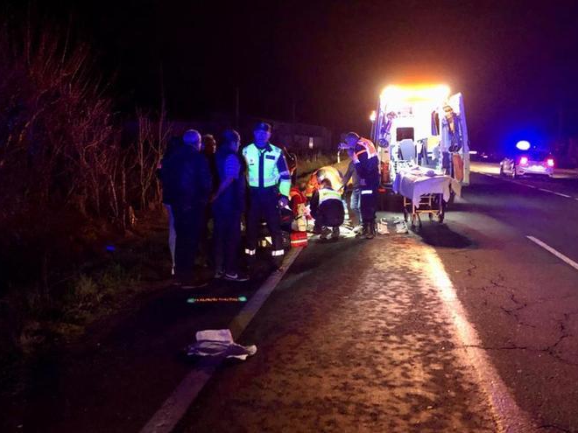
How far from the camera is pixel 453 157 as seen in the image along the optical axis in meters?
15.2

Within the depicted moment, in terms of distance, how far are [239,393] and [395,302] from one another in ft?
9.63

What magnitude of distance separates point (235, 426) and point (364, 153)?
8080 mm

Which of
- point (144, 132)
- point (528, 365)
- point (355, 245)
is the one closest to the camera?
point (528, 365)

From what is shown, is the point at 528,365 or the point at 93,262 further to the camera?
the point at 93,262

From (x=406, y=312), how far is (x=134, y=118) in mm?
19038

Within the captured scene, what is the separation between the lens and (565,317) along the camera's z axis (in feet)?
20.8

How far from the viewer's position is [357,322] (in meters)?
6.21

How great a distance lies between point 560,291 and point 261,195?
4082 millimetres

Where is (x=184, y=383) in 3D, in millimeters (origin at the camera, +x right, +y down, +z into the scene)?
(-773, 1238, 4716)

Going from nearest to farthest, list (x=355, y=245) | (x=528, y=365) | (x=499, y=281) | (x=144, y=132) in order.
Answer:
(x=528, y=365)
(x=499, y=281)
(x=355, y=245)
(x=144, y=132)

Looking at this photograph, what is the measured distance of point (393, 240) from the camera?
11428 millimetres

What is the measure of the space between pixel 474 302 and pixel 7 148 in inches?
293

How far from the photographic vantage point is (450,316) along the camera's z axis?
6421mm

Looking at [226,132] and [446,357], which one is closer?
[446,357]

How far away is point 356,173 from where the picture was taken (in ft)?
38.6

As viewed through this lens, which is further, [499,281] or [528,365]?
[499,281]

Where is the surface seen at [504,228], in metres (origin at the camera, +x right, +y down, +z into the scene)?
(4.50, 0.26, 13.07)

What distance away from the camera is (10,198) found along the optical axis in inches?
398

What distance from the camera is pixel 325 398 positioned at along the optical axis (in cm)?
438

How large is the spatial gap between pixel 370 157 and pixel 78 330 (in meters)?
6.86

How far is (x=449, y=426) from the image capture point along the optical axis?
3918mm

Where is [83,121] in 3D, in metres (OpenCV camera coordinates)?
(-3.68, -1.71, 11.49)
